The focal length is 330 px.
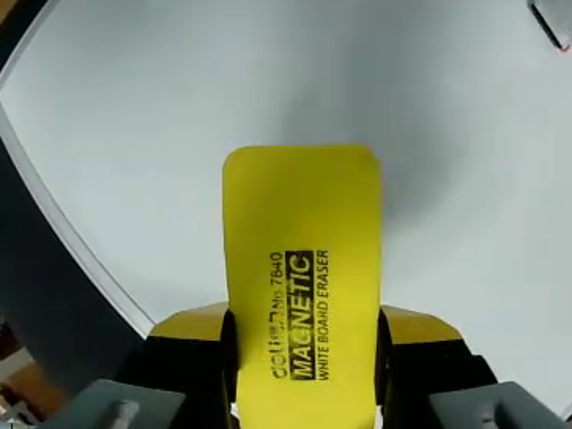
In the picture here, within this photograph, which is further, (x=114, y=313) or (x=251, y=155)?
(x=114, y=313)

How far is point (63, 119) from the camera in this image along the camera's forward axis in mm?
192

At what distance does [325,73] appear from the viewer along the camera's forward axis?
17.0 centimetres

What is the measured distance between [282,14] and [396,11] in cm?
6.8

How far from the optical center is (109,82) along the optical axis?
18.5 centimetres

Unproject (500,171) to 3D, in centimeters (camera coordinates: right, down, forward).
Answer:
(12.6, -2.2, 16.6)

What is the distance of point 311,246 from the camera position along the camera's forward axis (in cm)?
9.2

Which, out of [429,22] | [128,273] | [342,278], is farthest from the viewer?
[128,273]

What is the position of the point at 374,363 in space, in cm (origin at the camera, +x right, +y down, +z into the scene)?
(2.6, 4.7, 9.3)

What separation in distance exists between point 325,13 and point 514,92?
127 millimetres

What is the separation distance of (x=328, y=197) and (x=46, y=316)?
0.27 m

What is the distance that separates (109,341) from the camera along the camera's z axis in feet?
0.69

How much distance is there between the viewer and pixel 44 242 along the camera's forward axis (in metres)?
0.21

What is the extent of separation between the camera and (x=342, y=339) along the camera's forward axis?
0.09 meters

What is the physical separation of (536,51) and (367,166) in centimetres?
17.7

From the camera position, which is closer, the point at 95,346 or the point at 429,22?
the point at 429,22

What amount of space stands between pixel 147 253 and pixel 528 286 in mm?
245

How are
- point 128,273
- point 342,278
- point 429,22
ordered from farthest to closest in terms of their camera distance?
point 128,273 > point 429,22 > point 342,278

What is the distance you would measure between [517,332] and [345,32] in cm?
22.5

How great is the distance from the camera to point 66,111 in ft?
0.63

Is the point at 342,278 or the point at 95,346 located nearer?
the point at 342,278

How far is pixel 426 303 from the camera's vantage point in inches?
7.11

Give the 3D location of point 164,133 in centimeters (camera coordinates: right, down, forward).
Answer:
(-7.3, -4.6, 18.4)
